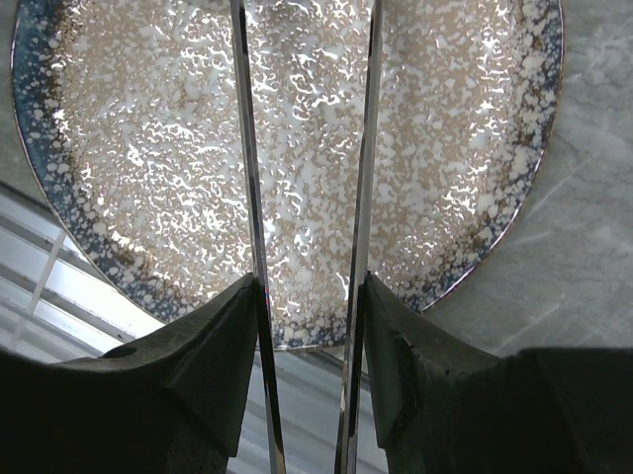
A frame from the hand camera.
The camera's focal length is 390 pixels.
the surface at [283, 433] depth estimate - 0.236 m
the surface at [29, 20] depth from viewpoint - 0.198 m
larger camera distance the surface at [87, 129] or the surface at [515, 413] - the surface at [87, 129]
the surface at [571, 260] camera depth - 0.205 m
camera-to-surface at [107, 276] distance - 0.210 m
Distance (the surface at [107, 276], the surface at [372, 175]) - 0.153 m
